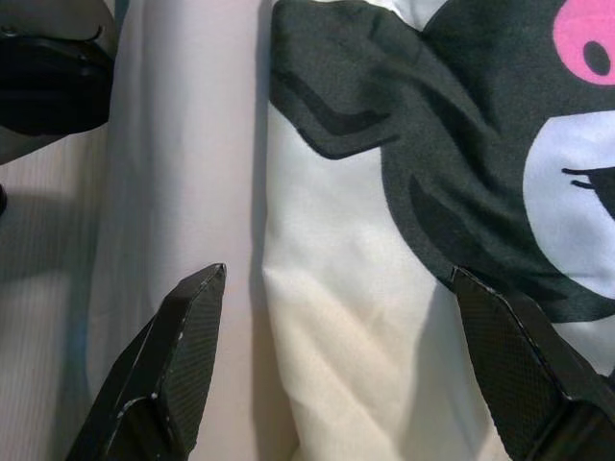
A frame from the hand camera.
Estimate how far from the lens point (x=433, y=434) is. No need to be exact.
Roughly 11 centimeters.

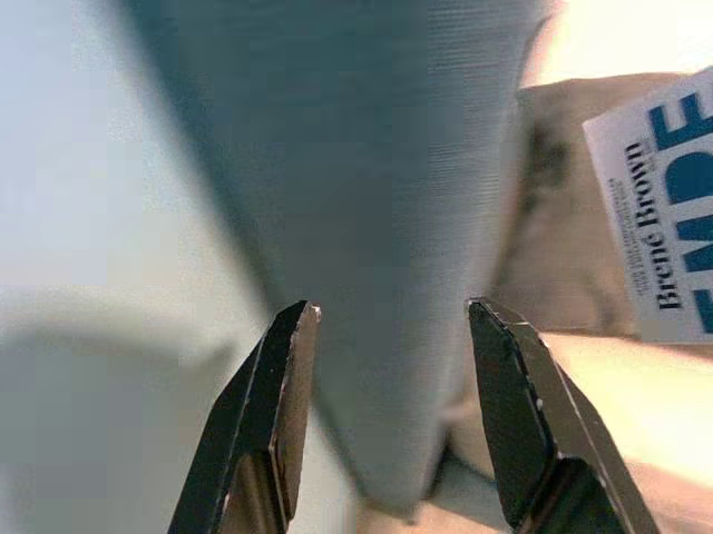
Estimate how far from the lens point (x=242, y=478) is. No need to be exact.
Roughly 7 centimeters.

